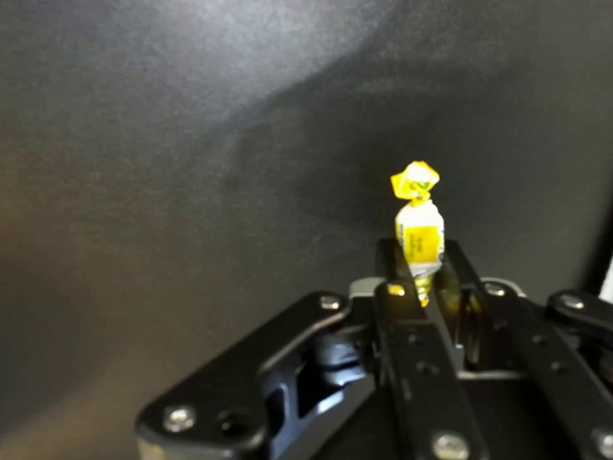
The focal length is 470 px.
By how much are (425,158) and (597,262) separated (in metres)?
0.09

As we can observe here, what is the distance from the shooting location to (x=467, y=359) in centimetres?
13.0

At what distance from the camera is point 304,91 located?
18.1 centimetres

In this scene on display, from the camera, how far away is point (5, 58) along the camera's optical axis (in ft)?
0.61

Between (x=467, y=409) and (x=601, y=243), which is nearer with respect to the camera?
(x=467, y=409)

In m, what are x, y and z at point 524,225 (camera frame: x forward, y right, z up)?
(0.191, 0.092, 0.002)

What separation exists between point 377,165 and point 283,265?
59 millimetres

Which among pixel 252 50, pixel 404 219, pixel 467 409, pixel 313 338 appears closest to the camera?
pixel 467 409

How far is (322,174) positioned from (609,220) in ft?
0.40

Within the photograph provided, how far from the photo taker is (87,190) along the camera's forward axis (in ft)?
0.66

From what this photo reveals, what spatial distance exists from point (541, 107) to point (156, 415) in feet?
0.56

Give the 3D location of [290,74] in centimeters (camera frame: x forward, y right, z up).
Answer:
(18.0, -0.6, 5.9)

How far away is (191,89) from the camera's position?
184 millimetres

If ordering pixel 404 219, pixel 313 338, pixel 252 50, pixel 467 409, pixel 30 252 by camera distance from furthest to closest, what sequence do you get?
pixel 30 252
pixel 252 50
pixel 404 219
pixel 313 338
pixel 467 409

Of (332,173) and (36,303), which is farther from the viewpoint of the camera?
(36,303)

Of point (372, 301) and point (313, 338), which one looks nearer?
point (313, 338)

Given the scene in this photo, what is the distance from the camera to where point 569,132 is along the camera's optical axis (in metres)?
0.18

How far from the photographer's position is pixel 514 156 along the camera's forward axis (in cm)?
18.3

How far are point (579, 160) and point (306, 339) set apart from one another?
5.64 inches

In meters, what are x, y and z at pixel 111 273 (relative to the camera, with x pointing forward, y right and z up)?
(0.211, -0.085, -0.019)

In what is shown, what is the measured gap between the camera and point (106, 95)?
0.19m

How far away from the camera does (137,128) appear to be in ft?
0.62

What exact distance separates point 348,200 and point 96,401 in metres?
0.16
